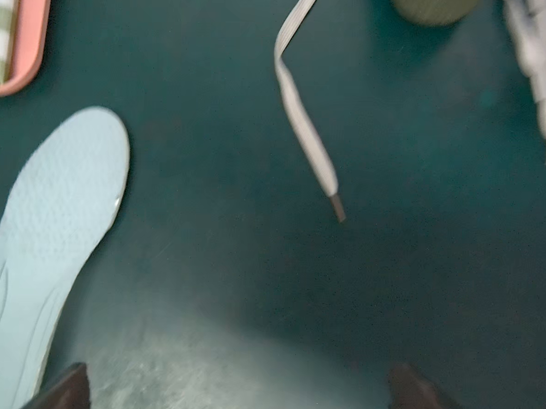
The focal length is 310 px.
Query: Would moving the gripper 6 centimetres in its pointing direction leave it still before the insole at pixel [67, 192]?
Result: Yes
Query: Operator check: the insole at pixel [67, 192] left or right of TCP?
Result: left
